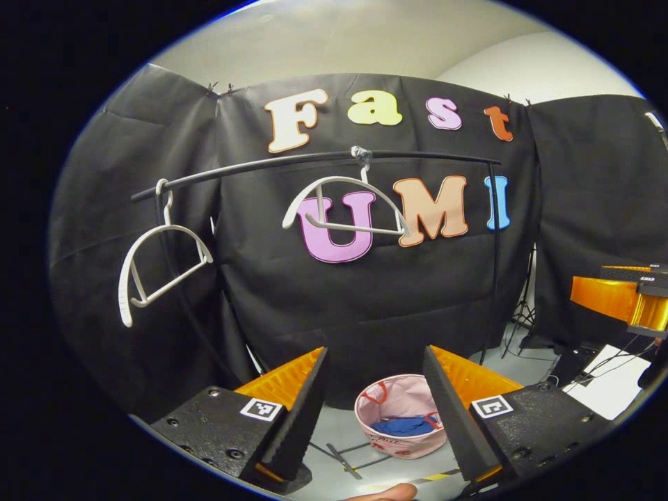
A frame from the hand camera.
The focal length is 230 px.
[request] Compare the depth of the point at 250,133 and the point at 330,410; which is closer to the camera?
[reply] the point at 250,133
[request] Compare the depth of the point at 523,367 and the point at 412,123; which is closer to the camera?
[reply] the point at 412,123
[request] Depth reading at the point at 398,263? (Unit: mm) Roughly is fine.
[reply] 865 mm
[request] What's the camera depth reading for the point at 526,178? (Unit: mm) Roughly is fine.
[reply] 693 mm
